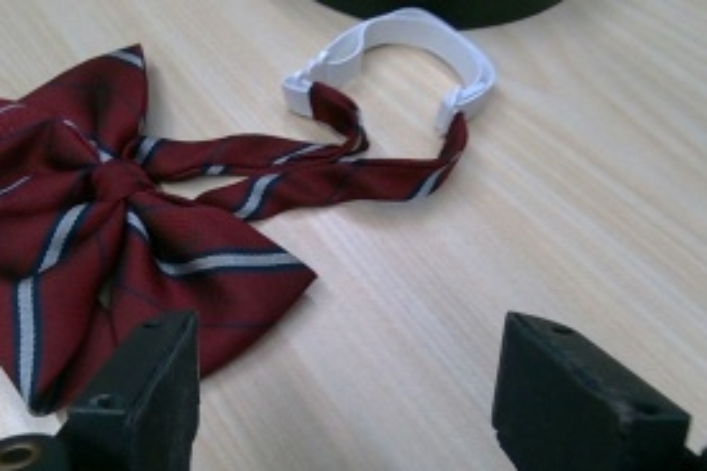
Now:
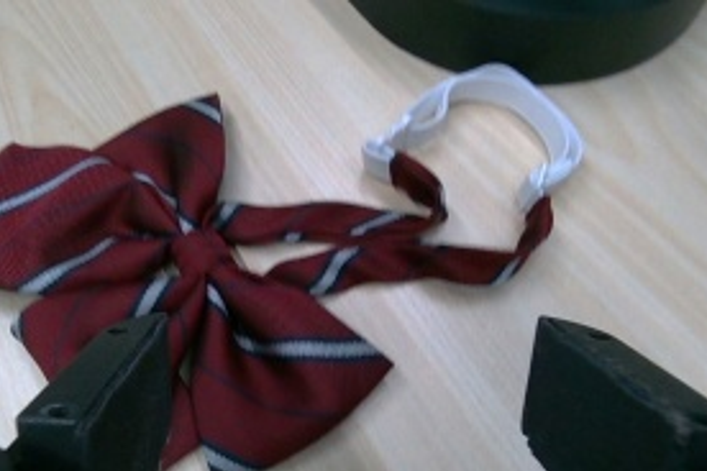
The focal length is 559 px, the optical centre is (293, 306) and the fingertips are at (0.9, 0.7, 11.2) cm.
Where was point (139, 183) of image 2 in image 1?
[60, 123]
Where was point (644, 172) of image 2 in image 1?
[556, 98]
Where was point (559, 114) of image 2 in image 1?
[470, 46]
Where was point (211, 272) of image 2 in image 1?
[130, 197]
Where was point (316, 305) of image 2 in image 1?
[241, 224]
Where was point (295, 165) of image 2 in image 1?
[218, 107]
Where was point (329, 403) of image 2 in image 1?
[253, 313]
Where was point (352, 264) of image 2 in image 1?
[275, 189]
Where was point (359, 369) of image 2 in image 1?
[284, 278]
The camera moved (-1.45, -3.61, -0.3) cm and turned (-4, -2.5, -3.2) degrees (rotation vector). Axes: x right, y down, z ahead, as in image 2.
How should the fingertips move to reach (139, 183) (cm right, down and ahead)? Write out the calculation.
Same point in image 1: (60, 123)
Lens distortion: small
Without the rotation = (60, 123) rotated by (4, 2.5, 3.2) degrees = (94, 70)
Parallax in y = 70 − 183 = -113 px
Pixels from centre = 70 − 306 = -236 px
Depth = (focal length × move down − pixels from centre × move ahead) ÷ parallax = (559 × (-3.61) − (-236) × (-0.3)) ÷ (-113) = (-2017.99 − 70.8) ÷ (-113) = -2088.79 ÷ (-113) = 18.5 cm
Right of the camera = (x − centre x) × depth ÷ focal length = (139 − 293) × 18.5 ÷ 559 = -5.1 cm
Down from the camera = (y − centre y) × depth ÷ focal length = (183 − 306) × 18.5 ÷ 559 = -4.1 cm
From the fingertips = (right, down, depth) − fingertips = (-5.1, -4.1, 18.5) − (0.9, 0.7, 11.2) = (-6.0, -4.8, 7.3) cm
Would closing now pinch that exact spot? no
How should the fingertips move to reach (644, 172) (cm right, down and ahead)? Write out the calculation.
Same point in image 1: (556, 98)
Lens distortion: small
Without the rotation = (556, 98) rotated by (4, 2.5, 3.2) degrees = (608, 64)
Parallax in y = 64 − 172 = -108 px
Pixels from centre = 64 − 306 = -242 px
Depth = (focal length × move down − pixels from centre × move ahead) ÷ parallax = (559 × (-3.61) − (-242) × (-0.3)) ÷ (-108) = (-2017.99 − 72.6) ÷ (-108) = -2090.59 ÷ (-108) = 19.4 cm
Right of the camera = (x − centre x) × depth ÷ focal length = (644 − 293) × 19.4 ÷ 559 = 12.2 cm
Down from the camera = (y − centre y) × depth ÷ focal length = (172 − 306) × 19.4 ÷ 559 = -4.7 cm
From the fingertips = (right, down, depth) − fingertips = (12.2, -4.7, 19.4) − (0.9, 0.7, 11.2) = (11.3, -5.4, 8.2) cm
Would closing now pinch that exact spot? no
